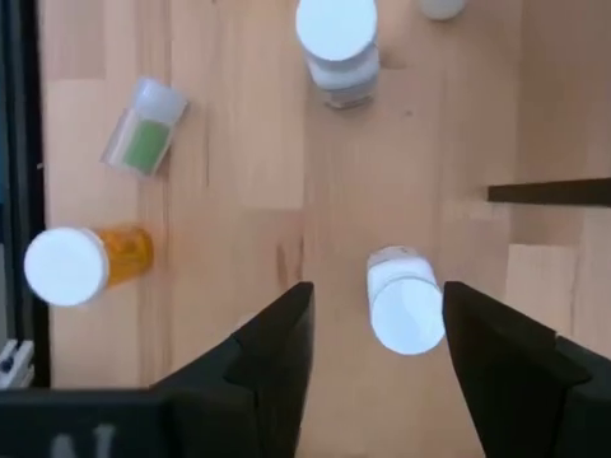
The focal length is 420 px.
> Please state the horizontal and vertical adjustment that aligns the gripper's axis with the white bottle at pixel column 339, row 46.
0.012 metres to the left; 0.068 metres up
> Distance from the end of the fingers to the upright white-capped bottle at pixel column 405, row 302, please.
0.099 metres
> distance gripper fingertips→the white cap at pixel column 80, row 265?
0.195 metres
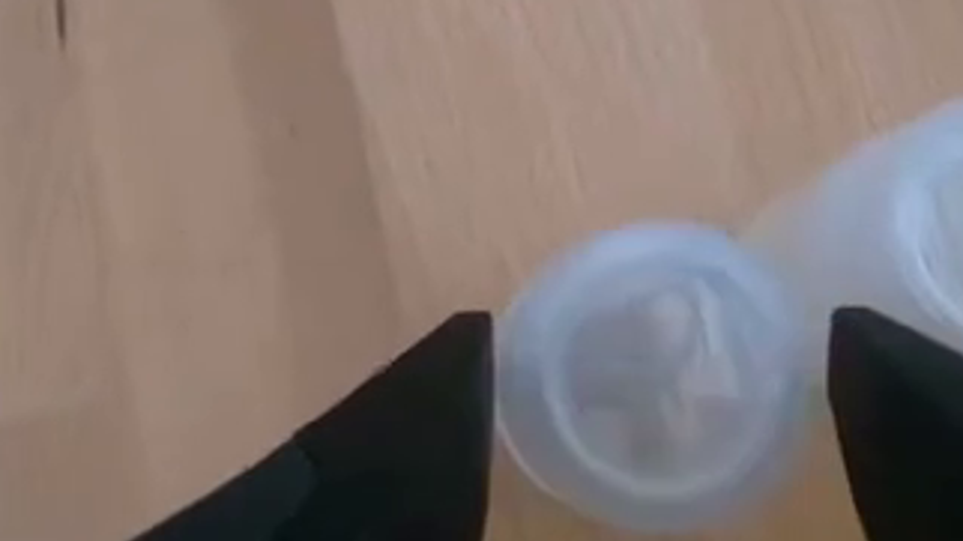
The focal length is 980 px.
> Please state the horizontal and vertical adjustment that aligns the gripper's axis with the white bottle at pixel column 659, row 375.
0.000 metres to the left; 0.010 metres down
